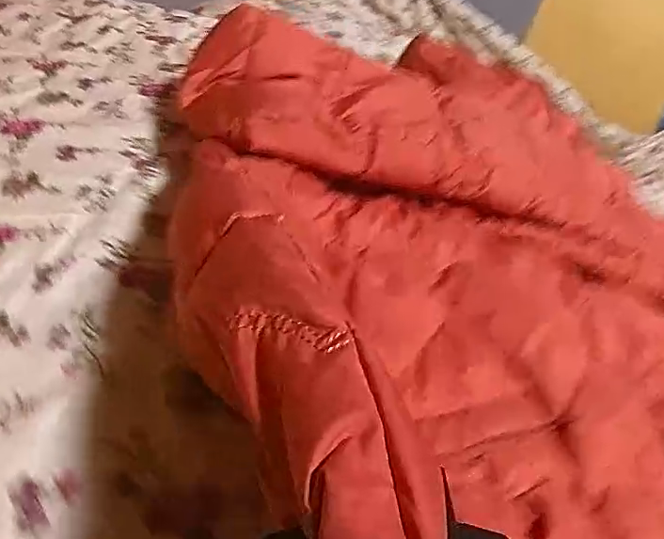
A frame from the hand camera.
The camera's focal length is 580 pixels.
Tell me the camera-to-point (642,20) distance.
It's roughly 1067 mm from the lens.
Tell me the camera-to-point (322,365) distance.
It's roughly 124 mm from the lens.
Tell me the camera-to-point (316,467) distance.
It's roughly 101 mm from the lens.
